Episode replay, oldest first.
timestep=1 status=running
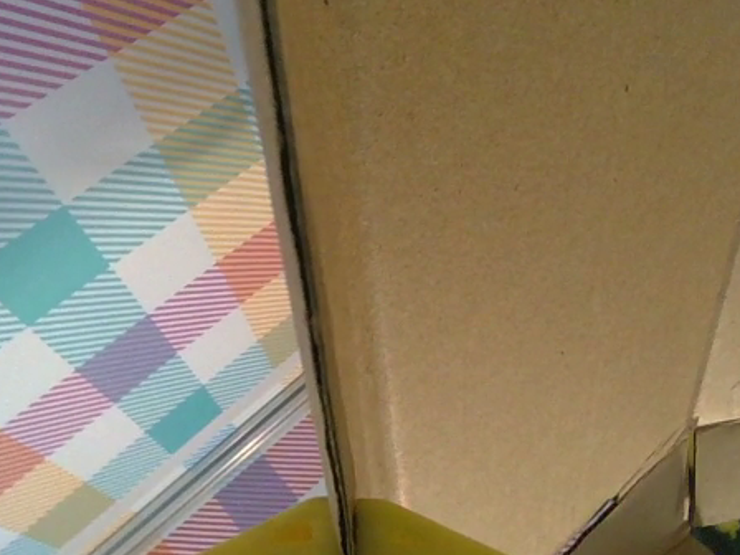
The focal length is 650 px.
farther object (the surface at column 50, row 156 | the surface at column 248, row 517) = surface at column 248, row 517
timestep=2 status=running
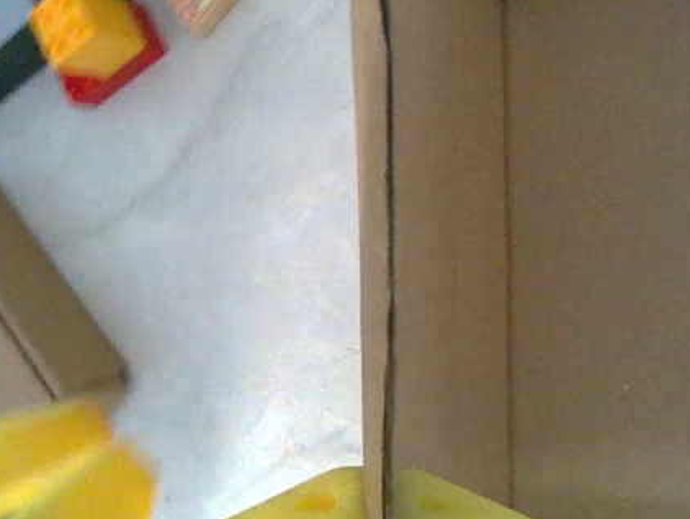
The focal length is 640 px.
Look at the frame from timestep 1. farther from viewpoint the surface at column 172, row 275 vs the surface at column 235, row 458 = surface at column 235, row 458
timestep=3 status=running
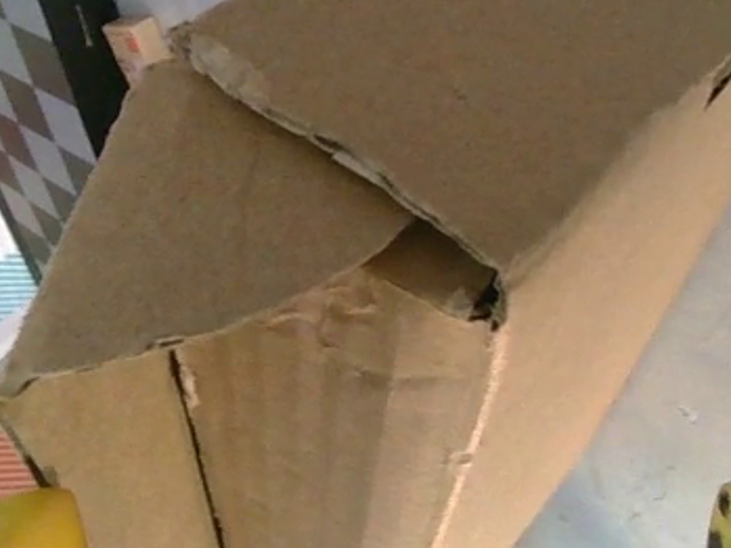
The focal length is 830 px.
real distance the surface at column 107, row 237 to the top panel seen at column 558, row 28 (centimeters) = 6
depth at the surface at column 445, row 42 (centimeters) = 11
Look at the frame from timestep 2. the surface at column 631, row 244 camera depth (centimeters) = 28
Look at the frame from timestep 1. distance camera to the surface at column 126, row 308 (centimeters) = 62
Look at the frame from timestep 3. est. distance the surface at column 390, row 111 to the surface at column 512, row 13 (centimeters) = 3
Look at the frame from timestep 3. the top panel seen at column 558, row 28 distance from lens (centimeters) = 11
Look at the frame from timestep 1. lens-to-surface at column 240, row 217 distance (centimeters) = 65
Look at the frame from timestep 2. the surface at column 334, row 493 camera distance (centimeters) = 8
